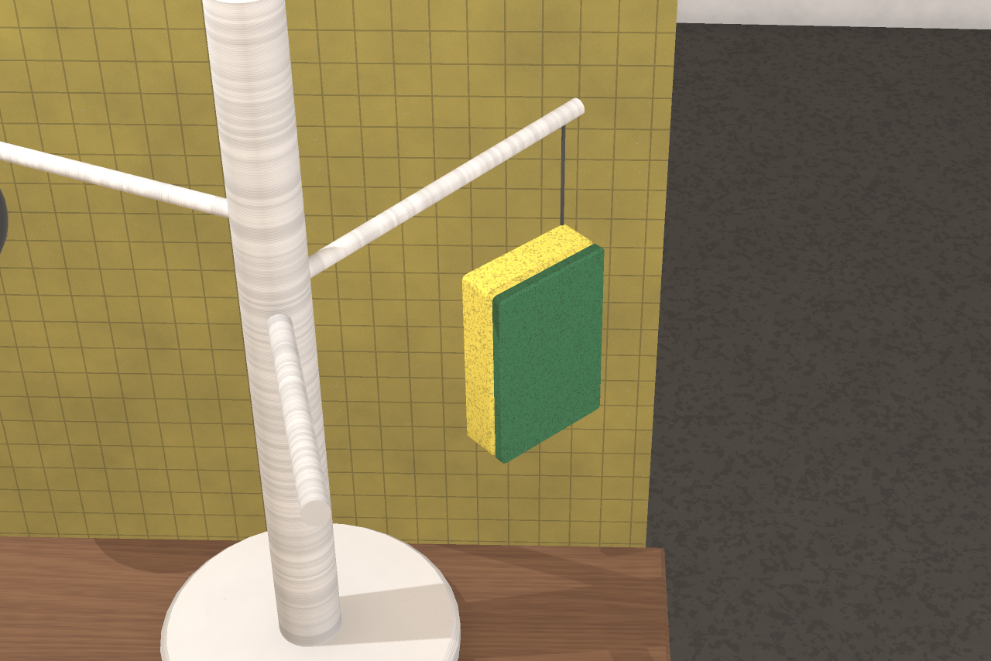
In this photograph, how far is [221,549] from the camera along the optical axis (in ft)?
2.699

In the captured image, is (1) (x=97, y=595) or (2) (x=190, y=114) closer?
(1) (x=97, y=595)

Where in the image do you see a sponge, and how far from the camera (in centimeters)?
(533, 341), 74.0 centimeters

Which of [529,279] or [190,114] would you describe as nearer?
[529,279]

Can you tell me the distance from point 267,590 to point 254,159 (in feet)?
0.804

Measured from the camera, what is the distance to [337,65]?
965mm

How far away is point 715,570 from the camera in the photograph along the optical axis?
1967 millimetres

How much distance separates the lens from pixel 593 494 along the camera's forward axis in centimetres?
115.4

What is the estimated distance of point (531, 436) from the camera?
2.530ft

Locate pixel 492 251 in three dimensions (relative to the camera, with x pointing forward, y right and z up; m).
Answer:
(1.038, -0.002, 0.045)

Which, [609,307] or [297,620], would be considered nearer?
[297,620]

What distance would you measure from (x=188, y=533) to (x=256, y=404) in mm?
529

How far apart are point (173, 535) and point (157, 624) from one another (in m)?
0.407

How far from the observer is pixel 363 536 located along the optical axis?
0.808 meters

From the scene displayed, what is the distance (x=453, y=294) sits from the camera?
1.058 meters

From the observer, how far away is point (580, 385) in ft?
2.549

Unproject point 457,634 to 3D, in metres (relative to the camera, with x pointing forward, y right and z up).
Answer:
(0.766, -0.016, -0.129)

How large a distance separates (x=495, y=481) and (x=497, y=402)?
0.406 metres
